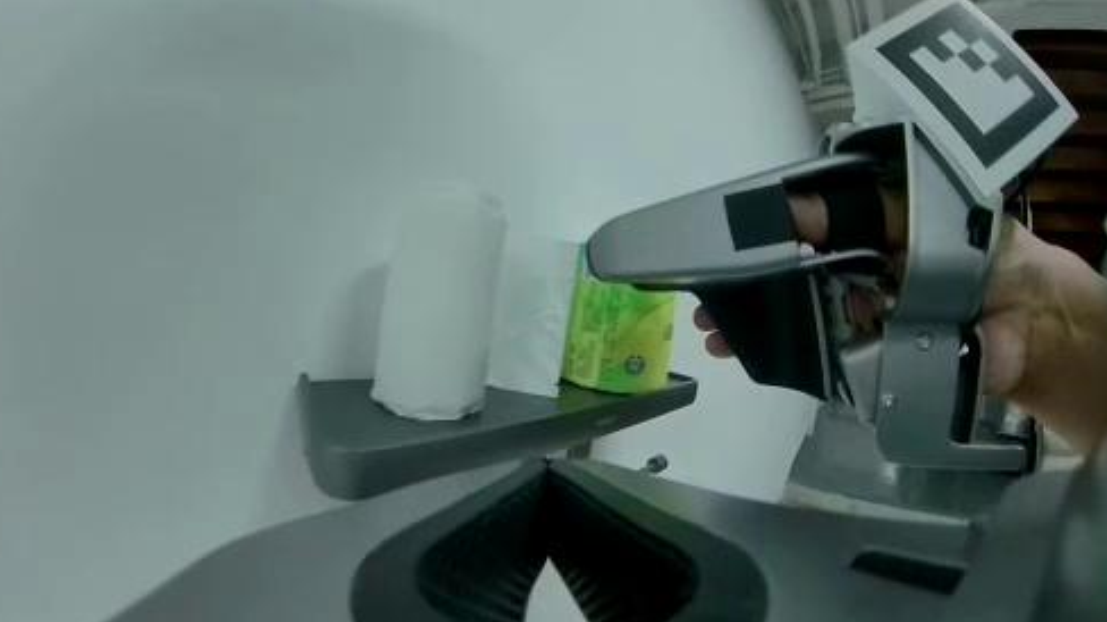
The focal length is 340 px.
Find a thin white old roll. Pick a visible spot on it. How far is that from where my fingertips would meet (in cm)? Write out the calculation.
Where the fingertips would meet: at (570, 458), depth ≈ 11.0 cm
Thin white old roll: at (434, 355), depth ≈ 14.3 cm
Ahead = object depth − fingertip depth = 14.3 − 11.0 = 3.3 cm
Right of the fingertips ≈ -5.7 cm
Down from the fingertips ≈ -3.0 cm
Total distance = √(ahead² + right² + down²) = √(3.3² + (-5.7)² + (-3.0)²) = 7.2 cm
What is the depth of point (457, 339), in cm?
14.7
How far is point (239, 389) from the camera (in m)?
0.139
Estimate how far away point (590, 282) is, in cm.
23.5
